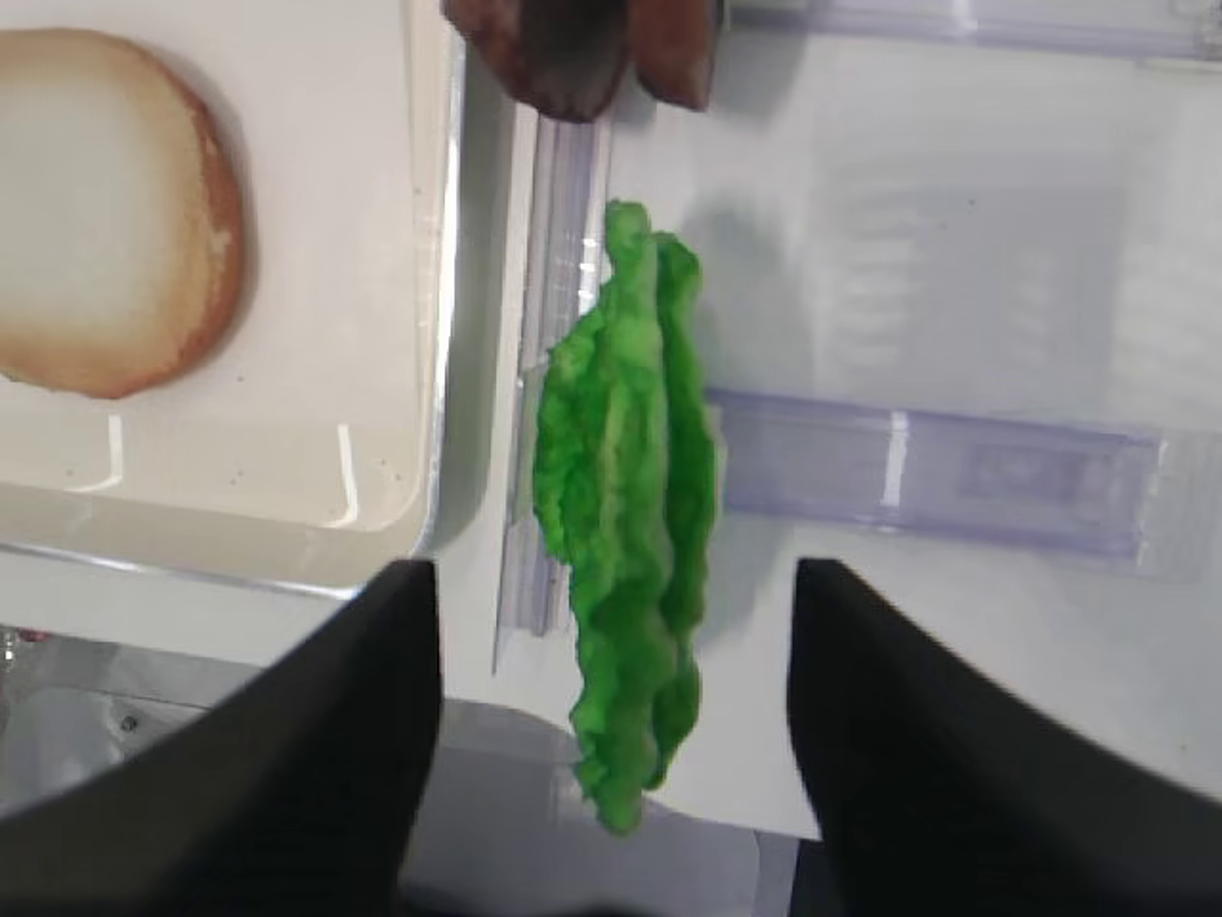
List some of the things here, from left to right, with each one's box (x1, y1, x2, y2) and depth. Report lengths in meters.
beige tray: [0, 0, 462, 590]; 0.268 m
round bread bun: [0, 29, 246, 399]; 0.245 m
brown food piece: [443, 0, 628, 122]; 0.185 m
clear plastic container: [500, 0, 1222, 634]; 0.242 m
green lettuce leaf: [533, 203, 718, 833]; 0.138 m
brown food piece: [628, 0, 722, 111]; 0.165 m

